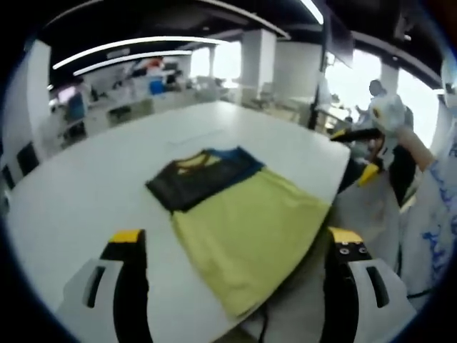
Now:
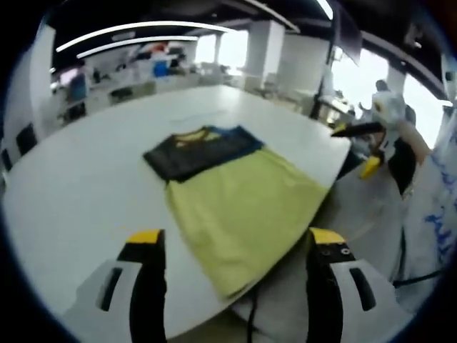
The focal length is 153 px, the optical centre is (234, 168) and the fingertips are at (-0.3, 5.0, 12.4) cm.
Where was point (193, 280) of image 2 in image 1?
[204, 303]
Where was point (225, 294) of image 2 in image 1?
[235, 314]
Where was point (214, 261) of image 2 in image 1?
[223, 287]
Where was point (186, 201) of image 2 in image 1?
[192, 231]
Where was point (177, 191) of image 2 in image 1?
[182, 222]
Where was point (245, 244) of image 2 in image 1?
[250, 268]
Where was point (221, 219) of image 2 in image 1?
[225, 246]
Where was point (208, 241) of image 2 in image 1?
[215, 268]
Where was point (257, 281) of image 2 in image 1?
[263, 302]
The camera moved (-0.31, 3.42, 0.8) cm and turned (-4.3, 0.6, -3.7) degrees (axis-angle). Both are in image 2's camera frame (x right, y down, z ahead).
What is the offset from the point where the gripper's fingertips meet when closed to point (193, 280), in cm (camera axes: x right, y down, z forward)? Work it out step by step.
Same point in image 1: (204, 303)
Lens distortion: too large to triangulate
Estimated depth ≈ 16.9 cm
Right of the camera ≈ -5.8 cm
Down from the camera ≈ 16.1 cm
From the fingertips = (right, down, depth) − fingertips = (-5.8, 16.1, 16.9) − (-0.3, 5.0, 12.4) = (-5.5, 11.1, 4.5) cm
If I closed now, would that point be between the fingertips? no
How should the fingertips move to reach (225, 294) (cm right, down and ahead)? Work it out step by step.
Same point in image 1: (235, 314)
Lens distortion: too large to triangulate
Estimated depth ≈ 15.5 cm
Right of the camera ≈ -1.2 cm
Down from the camera ≈ 17.2 cm
From the fingertips = (right, down, depth) − fingertips = (-1.2, 17.2, 15.5) − (-0.3, 5.0, 12.4) = (-0.9, 12.2, 3.1) cm
If I closed now, would that point be between the fingertips? no
